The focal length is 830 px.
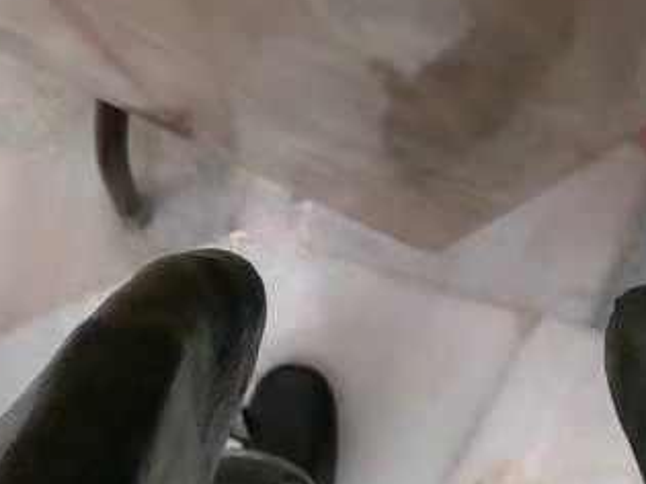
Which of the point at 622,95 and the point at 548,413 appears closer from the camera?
the point at 622,95

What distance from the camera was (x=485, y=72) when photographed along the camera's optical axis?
5.74 inches

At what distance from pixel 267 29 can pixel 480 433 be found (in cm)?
51.3

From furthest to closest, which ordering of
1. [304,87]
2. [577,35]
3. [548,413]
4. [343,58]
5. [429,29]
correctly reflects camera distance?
[548,413] > [304,87] > [343,58] > [429,29] > [577,35]

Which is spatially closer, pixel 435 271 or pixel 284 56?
pixel 284 56

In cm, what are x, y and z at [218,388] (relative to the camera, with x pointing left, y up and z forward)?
(1.1, -1.5, 8.8)

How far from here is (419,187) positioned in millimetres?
247

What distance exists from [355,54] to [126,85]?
155mm

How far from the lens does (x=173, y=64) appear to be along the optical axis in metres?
0.244

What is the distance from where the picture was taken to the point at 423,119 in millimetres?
187

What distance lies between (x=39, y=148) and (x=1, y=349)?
159mm

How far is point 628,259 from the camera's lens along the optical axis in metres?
0.630

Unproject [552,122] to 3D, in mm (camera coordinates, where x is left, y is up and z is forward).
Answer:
(-43, 23, 154)

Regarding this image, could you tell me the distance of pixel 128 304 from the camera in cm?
8.1

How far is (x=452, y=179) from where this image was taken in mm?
225

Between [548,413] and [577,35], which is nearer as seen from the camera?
[577,35]

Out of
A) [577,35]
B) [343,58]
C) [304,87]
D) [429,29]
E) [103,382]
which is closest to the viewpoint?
[103,382]

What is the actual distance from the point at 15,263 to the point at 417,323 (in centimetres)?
31.5

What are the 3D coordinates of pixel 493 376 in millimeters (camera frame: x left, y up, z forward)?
(-131, -104, 632)

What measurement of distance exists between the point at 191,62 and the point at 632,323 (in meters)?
0.166

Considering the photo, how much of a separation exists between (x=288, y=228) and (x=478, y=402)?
199 millimetres

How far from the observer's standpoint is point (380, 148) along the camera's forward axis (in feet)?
0.749

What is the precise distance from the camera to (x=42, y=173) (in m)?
0.650
